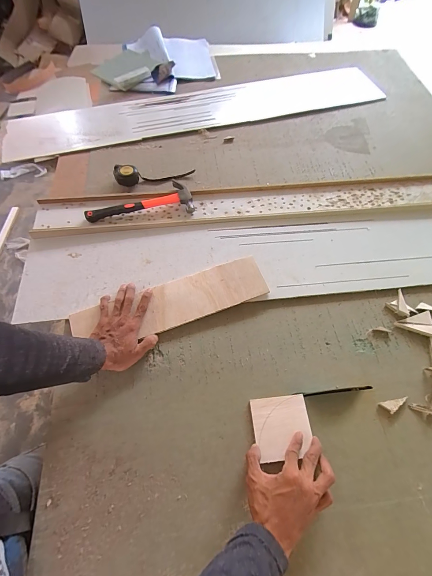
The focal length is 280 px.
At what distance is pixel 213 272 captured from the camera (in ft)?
2.062

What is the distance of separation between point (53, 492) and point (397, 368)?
2.134 feet

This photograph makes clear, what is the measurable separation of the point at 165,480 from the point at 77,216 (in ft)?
1.981

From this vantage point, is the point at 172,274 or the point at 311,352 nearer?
the point at 311,352

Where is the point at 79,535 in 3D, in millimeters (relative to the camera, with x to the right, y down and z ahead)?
(-208, 375, 421)

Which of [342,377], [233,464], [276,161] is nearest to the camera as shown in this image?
[233,464]

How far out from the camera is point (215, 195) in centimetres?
73.1

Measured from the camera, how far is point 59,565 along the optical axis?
404 mm

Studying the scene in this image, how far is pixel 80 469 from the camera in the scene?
46.3 cm

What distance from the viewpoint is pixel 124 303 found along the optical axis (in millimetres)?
566

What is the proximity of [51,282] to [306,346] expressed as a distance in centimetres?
57.0

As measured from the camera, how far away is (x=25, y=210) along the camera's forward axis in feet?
5.519

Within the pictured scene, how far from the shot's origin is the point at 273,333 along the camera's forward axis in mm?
585

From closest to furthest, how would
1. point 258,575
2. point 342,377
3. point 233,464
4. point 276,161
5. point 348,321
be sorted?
point 258,575 < point 233,464 < point 342,377 < point 348,321 < point 276,161

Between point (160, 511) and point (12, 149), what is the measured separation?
3.423 ft

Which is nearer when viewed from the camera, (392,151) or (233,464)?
(233,464)

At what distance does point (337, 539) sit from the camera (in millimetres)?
430

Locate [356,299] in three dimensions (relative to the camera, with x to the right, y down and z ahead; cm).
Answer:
(31.3, 2.6, 61.7)

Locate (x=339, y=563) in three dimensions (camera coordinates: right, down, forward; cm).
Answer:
(18.5, 41.3, 41.6)

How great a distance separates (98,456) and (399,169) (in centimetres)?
102.1

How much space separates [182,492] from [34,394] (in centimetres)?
108.7

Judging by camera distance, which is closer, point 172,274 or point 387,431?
point 387,431

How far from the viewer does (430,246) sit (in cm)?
66.7
